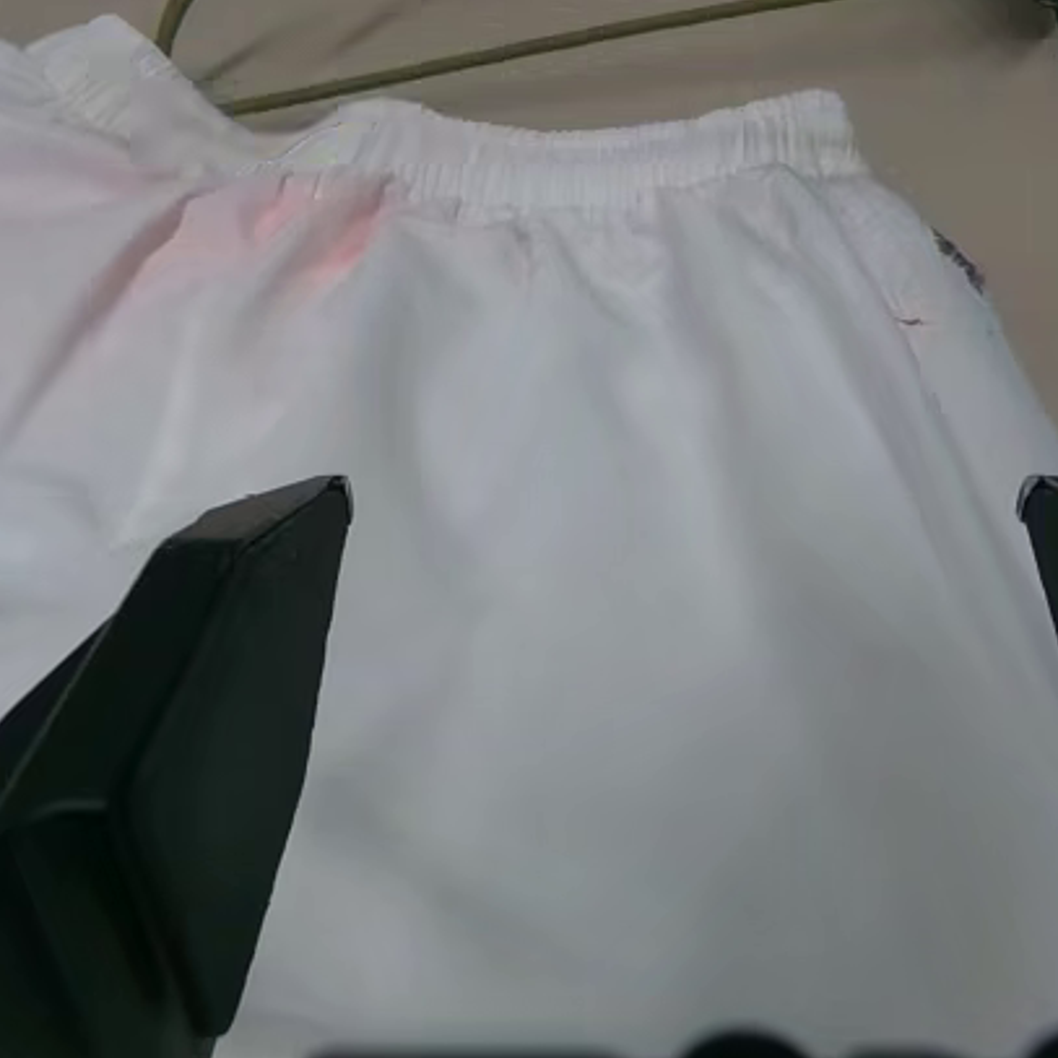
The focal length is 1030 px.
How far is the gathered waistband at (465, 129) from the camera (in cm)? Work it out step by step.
Physical size: about 21.7 cm
Endpoints: (54, 87), (864, 170)
Size in the image = sqrt((864 - 54)^2 + (170 - 87)^2) = 814 px
Distance from the camera = focal length * physical size / size in the image = 1030 * 21.7 / 814 = 27.5 cm
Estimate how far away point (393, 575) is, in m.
0.193
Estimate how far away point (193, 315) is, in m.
0.233
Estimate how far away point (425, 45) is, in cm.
30.9
